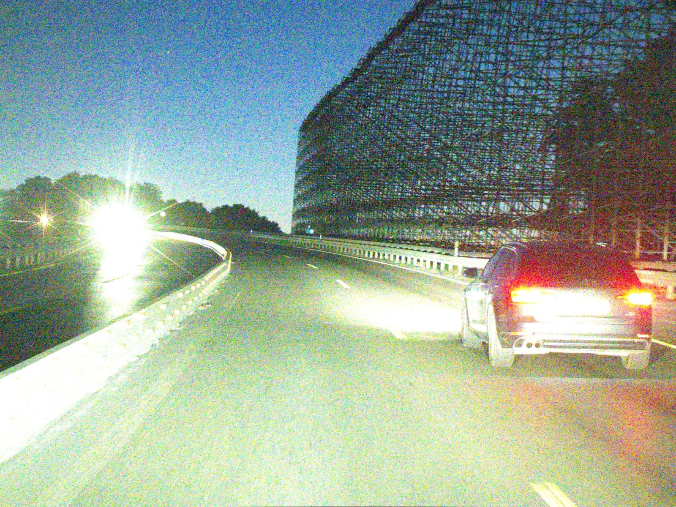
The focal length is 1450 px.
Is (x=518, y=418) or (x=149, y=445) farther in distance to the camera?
(x=518, y=418)

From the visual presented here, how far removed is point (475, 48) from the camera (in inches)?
2952

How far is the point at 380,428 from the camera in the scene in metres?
11.5

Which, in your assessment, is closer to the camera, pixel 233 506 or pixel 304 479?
pixel 233 506

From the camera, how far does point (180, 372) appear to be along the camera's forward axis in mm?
15676

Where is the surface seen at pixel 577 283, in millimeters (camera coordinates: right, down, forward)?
(2430, 306, 14669)

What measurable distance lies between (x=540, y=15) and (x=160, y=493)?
64814 mm

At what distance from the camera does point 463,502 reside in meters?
8.38

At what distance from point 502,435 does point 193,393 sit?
3.64 m

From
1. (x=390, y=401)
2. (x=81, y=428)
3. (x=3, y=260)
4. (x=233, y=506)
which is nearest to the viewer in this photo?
(x=233, y=506)

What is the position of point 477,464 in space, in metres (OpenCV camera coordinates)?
(0.94, 1.42, 9.75)

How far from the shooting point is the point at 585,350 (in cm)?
1454

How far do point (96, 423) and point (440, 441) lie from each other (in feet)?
9.05

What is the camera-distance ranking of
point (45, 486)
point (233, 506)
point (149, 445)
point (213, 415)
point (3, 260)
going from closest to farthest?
point (233, 506), point (45, 486), point (149, 445), point (213, 415), point (3, 260)

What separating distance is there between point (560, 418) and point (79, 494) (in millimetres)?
5162

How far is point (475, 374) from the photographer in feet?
52.5

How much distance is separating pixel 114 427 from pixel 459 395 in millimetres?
3802

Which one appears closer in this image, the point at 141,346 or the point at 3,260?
the point at 141,346

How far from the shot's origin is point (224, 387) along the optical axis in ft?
46.7

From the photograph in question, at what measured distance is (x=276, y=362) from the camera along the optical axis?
16872 millimetres

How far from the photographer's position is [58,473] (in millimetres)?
9172

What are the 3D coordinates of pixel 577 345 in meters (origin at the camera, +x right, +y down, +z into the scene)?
(2.41, 0.92, 14.58)

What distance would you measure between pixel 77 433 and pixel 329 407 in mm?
2545
